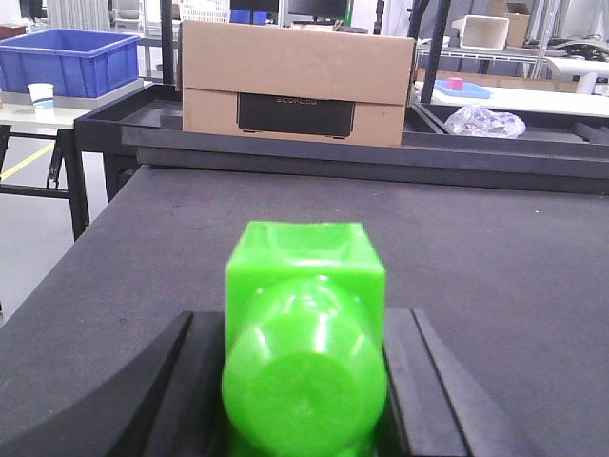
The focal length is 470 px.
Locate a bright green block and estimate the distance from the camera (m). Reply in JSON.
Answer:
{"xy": [304, 314], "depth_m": 0.080}

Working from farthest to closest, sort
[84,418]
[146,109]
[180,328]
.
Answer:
[146,109], [180,328], [84,418]

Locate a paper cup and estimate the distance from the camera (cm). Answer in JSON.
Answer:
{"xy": [39, 94], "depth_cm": 140.6}

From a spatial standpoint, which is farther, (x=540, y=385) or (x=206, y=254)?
(x=206, y=254)

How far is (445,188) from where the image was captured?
3.283ft

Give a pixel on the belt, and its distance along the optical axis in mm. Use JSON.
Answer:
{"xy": [495, 277], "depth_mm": 689}

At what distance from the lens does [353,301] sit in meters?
0.087

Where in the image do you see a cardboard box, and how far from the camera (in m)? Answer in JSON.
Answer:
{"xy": [294, 85], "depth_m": 0.943}

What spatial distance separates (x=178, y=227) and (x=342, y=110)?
1.390ft

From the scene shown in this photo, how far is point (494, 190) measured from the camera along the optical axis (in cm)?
100.2

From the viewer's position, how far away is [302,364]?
0.250 ft

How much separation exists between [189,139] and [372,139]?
380 mm

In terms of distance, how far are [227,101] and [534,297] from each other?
0.650 m

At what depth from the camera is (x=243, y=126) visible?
973 millimetres

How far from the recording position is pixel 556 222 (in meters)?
0.879

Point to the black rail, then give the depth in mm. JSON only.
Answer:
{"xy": [381, 161], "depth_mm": 981}

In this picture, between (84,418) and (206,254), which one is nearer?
(84,418)

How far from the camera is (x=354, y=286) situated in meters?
0.089

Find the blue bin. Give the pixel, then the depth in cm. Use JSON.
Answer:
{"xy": [67, 59], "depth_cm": 145.2}

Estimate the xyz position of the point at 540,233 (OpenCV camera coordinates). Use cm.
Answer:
(43.2, 4.7, 83.2)

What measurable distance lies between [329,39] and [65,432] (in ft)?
3.026

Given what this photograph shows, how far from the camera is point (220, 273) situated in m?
0.646

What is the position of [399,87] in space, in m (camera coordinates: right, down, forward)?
(0.213, -0.244, 0.953)
